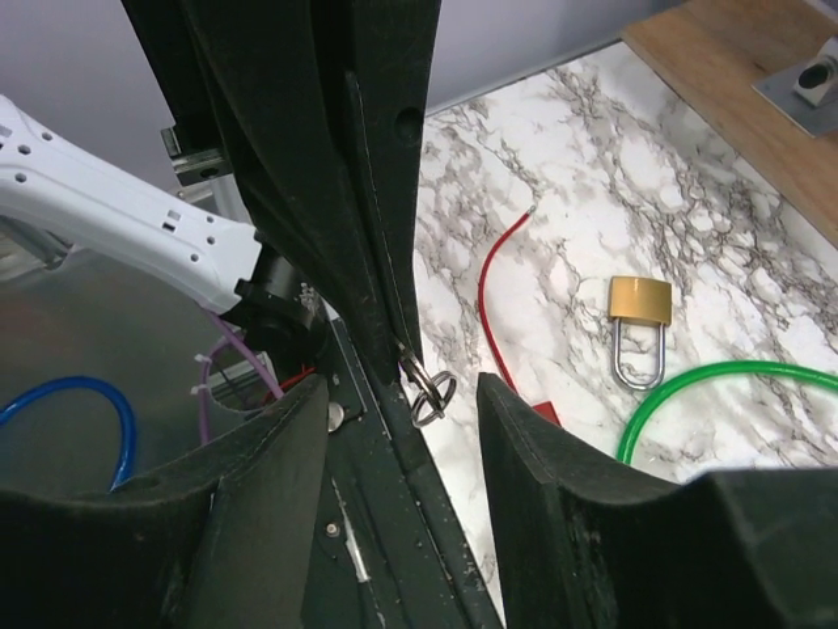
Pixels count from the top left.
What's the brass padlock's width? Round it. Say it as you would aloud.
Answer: Two inches
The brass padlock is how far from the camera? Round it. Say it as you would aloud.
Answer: Nineteen inches
